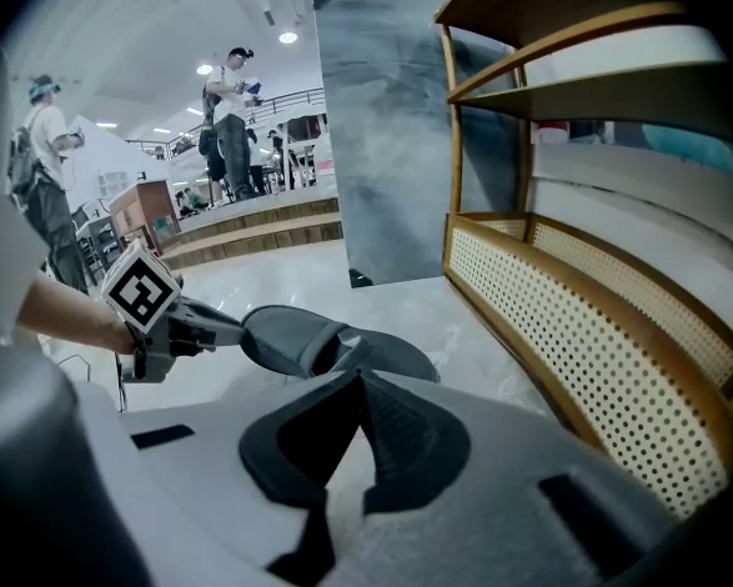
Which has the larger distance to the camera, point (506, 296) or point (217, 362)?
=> point (217, 362)
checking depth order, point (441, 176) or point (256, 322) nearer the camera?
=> point (256, 322)
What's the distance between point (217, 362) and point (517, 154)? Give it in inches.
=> 35.9
